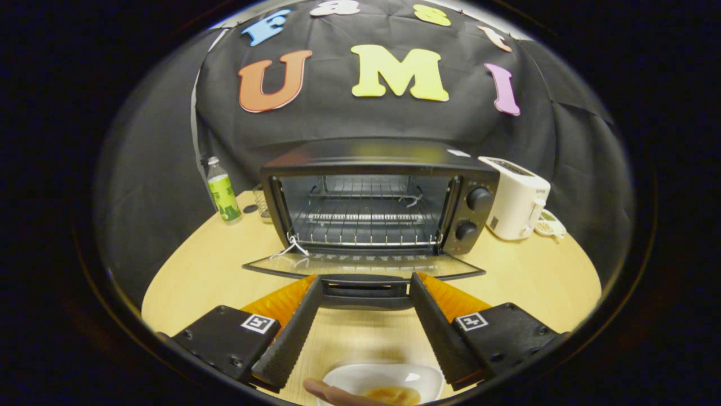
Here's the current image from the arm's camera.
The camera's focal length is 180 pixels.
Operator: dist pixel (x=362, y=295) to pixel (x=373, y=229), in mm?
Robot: Approximately 201 mm
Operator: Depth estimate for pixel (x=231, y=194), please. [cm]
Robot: Approximately 38.8 cm
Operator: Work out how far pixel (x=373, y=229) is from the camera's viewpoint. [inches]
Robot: Approximately 13.2 in
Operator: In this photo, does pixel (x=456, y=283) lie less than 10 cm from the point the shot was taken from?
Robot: No
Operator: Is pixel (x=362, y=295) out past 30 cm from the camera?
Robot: No
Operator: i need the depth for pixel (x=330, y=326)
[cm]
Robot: Approximately 19.2 cm
